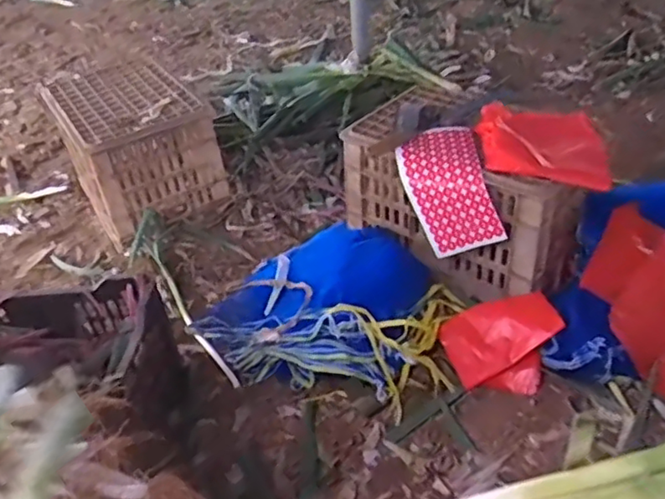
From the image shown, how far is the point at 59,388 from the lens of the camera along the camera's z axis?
0.806 metres

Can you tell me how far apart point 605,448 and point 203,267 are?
985mm

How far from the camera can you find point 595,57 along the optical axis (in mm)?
2349

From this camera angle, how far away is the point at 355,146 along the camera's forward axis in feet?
4.506

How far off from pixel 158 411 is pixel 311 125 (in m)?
1.127

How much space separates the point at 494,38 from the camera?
2.501 meters

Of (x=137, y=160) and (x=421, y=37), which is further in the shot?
(x=421, y=37)

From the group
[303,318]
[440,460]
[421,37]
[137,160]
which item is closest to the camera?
[440,460]

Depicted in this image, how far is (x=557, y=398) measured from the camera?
3.814ft

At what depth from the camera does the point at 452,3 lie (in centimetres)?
257.3

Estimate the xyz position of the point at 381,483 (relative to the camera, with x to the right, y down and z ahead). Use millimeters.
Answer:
(82, 394, 1046)

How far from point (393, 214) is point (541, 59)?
54.98 inches

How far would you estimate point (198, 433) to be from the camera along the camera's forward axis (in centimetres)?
113.6

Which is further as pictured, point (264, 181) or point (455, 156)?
point (264, 181)

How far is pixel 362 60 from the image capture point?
2233 mm

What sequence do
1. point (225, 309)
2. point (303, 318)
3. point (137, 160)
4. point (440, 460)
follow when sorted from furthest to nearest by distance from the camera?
point (137, 160)
point (225, 309)
point (303, 318)
point (440, 460)

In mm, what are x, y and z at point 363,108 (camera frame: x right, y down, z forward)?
(106, -488, 2150)

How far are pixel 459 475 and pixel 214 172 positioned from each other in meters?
0.994

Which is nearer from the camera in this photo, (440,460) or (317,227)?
(440,460)

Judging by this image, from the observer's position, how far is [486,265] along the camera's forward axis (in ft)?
4.288

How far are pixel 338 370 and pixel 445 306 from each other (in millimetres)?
276

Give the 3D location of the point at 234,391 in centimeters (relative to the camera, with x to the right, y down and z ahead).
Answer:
(-19.2, 27.9, 122.4)

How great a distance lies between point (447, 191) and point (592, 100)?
1.245 metres
